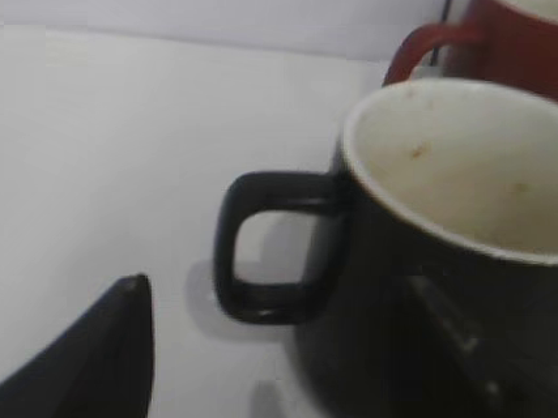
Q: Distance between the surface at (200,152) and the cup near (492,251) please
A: Best guess: 183 millimetres.
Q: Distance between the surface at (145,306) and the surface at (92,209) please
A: Best guess: 163 millimetres.
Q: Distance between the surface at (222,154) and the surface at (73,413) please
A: Best guess: 233 millimetres.
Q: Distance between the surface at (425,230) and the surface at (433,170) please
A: Best guess: 76 millimetres.
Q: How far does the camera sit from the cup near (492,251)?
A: Somewhere near 149 millimetres.
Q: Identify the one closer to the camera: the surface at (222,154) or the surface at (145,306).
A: Pretty sure it's the surface at (145,306).
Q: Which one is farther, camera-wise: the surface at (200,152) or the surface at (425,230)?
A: I'd go with the surface at (200,152).
